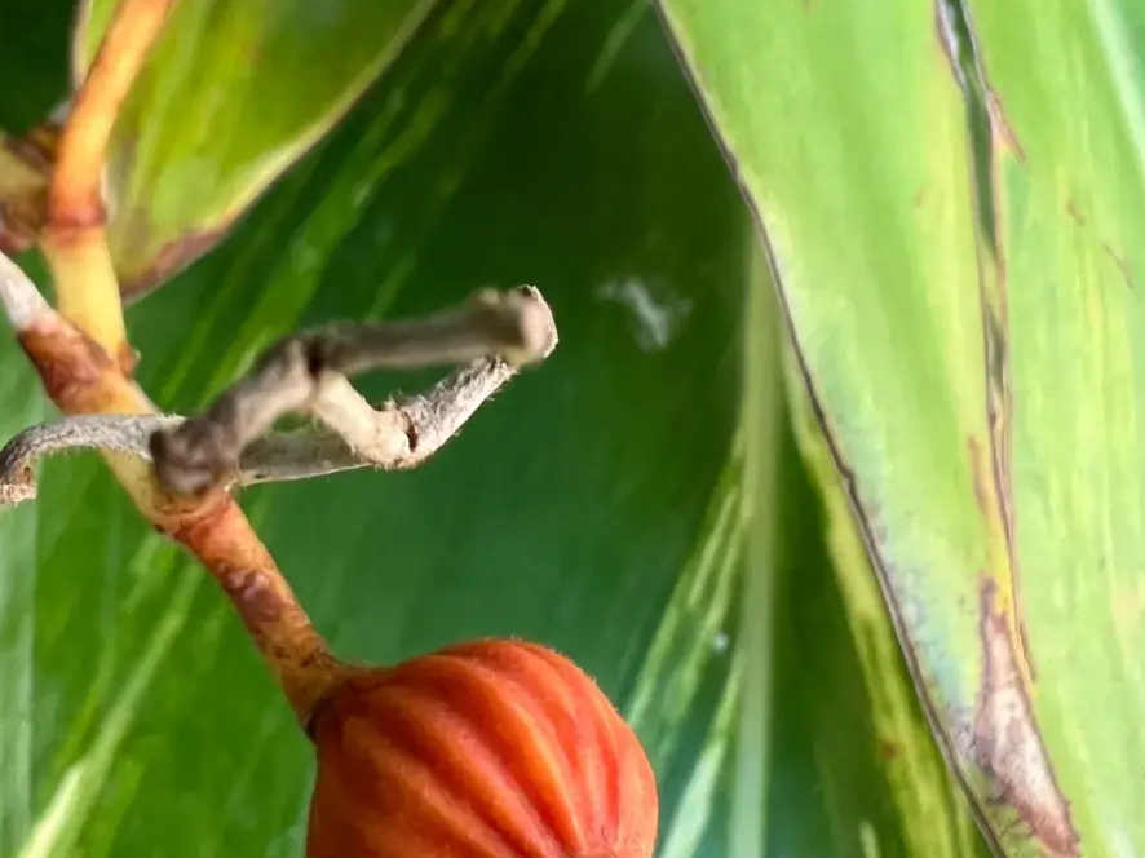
Quick check: width of the reddish brown stem at (x=190, y=517)? (in cm)
Answer:
approx. 0.4 cm
How far is the stem at (x=93, y=142) from me, looking through this camera? (in cm)
Answer:
approx. 11.6 cm
Compute the depth of the ribbed orange fruit at (x=471, y=818) in camera coordinates. (in cm)
Answer:
approx. 10.3 cm
how far away is the stem at (x=93, y=142) from the reddish brown stem at (x=190, y=517)
(in cm)
Answer:
approx. 2.6 cm
